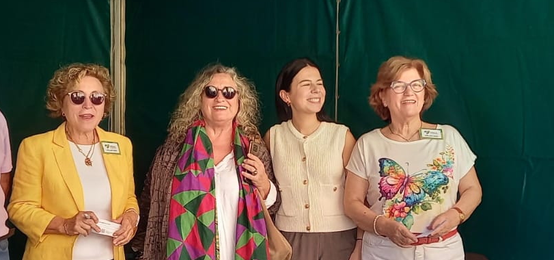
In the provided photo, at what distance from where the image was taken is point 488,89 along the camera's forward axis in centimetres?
329

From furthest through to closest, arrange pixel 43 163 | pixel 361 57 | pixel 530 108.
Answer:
pixel 361 57 → pixel 530 108 → pixel 43 163

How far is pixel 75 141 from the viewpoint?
8.05 feet

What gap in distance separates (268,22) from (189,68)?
33.2 inches

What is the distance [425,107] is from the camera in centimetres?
268

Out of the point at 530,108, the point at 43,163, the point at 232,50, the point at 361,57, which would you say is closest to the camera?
the point at 43,163

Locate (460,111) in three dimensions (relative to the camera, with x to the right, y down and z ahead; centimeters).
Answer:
(94, -9, 338)

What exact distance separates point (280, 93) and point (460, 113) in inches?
41.2

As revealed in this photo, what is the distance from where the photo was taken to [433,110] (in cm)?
344

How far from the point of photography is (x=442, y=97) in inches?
135

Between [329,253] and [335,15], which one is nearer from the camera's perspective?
[329,253]

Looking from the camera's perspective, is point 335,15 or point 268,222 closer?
point 268,222

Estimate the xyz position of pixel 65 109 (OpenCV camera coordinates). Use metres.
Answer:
(-0.84, -0.08, 2.47)

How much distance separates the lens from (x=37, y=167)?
92.7 inches

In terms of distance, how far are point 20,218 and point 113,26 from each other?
3.24m

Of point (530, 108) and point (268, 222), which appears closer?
point (268, 222)

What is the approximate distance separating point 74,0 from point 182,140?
9.75ft

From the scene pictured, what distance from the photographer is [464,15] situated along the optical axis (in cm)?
337

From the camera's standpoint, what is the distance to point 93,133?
98.9 inches

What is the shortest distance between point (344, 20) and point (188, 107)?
60.2 inches

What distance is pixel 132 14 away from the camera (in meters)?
5.21

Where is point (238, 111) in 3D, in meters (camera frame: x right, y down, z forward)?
(-0.16, -0.07, 2.62)

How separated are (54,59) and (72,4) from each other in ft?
1.54
